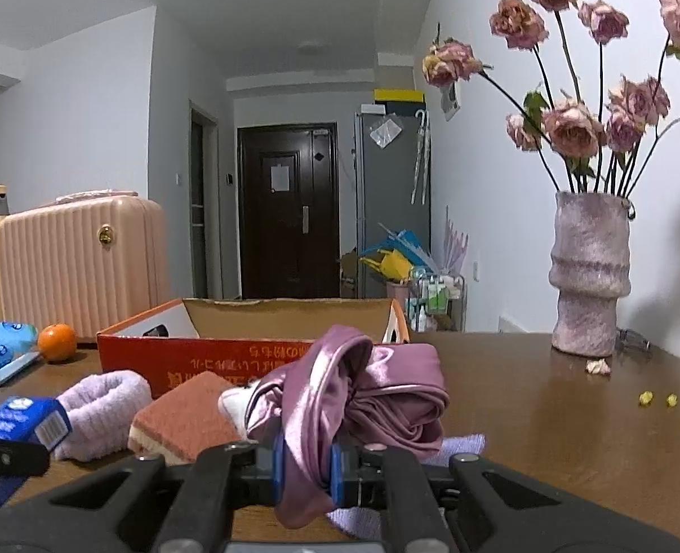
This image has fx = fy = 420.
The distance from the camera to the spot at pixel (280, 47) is 370 centimeters.
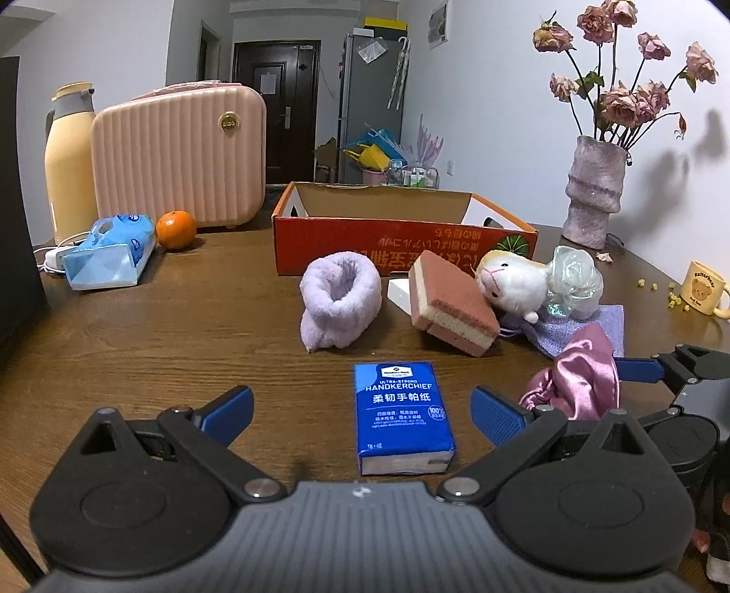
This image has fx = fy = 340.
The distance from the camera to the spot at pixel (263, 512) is 5 centimeters.
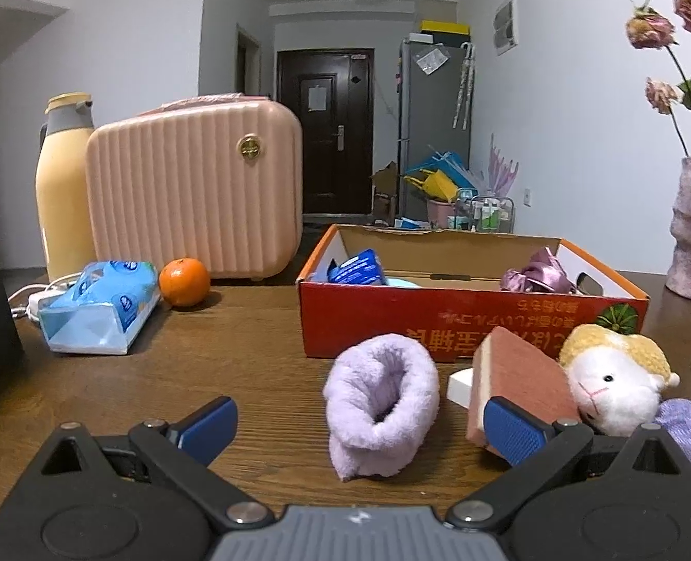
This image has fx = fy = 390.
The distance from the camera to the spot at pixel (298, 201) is 52 centimeters.
